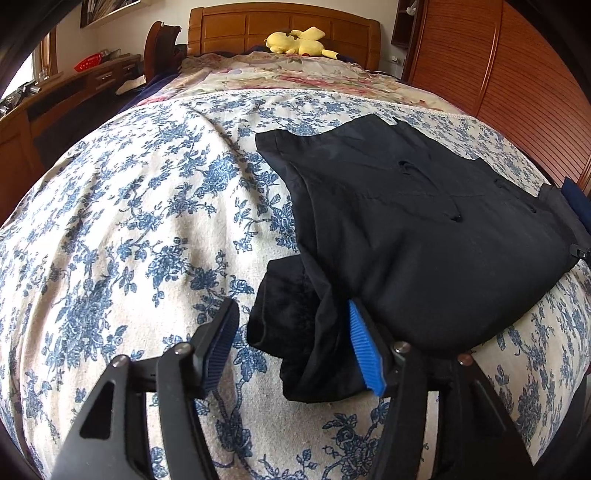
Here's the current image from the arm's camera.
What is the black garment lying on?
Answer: The floral bedspread
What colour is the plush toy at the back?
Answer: The plush toy is yellow.
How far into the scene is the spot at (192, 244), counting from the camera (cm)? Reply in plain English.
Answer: The depth is 16.3 cm.
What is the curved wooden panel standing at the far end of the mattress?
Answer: A headboard
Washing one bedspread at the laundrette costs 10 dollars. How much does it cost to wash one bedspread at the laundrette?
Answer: 10 dollars
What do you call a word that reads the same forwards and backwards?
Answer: A word that reads the same both ways is called a palindrome.
